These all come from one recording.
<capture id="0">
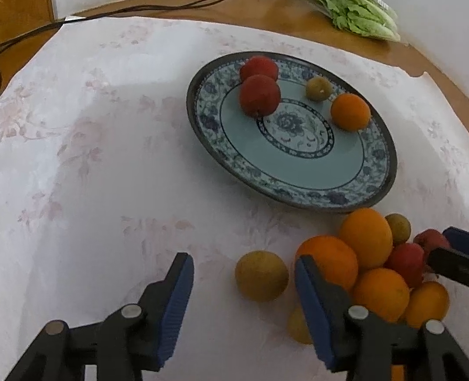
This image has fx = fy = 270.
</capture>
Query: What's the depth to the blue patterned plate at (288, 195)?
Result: I'd estimate 161 mm.
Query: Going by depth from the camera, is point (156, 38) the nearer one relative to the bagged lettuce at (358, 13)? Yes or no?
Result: Yes
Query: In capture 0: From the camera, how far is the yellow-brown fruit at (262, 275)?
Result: It's about 119 mm away.
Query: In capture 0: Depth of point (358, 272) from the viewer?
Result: 139 mm.
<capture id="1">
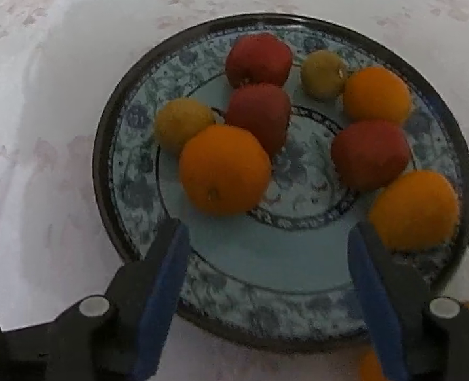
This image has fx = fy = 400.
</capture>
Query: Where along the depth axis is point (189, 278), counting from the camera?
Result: Around 152 mm.
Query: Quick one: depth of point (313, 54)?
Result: Its depth is about 193 mm.
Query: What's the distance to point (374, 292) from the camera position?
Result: 91 mm, roughly.
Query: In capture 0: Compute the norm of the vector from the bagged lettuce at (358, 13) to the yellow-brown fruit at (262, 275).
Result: 520 mm
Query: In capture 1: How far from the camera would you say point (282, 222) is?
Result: About 171 mm.
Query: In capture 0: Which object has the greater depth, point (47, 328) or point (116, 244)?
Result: It's point (116, 244).
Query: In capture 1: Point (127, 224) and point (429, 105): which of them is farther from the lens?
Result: Point (429, 105) sits farther back.
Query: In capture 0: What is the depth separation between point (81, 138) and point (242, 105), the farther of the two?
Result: Close to 26 mm.
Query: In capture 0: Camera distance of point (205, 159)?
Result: That's 176 mm.
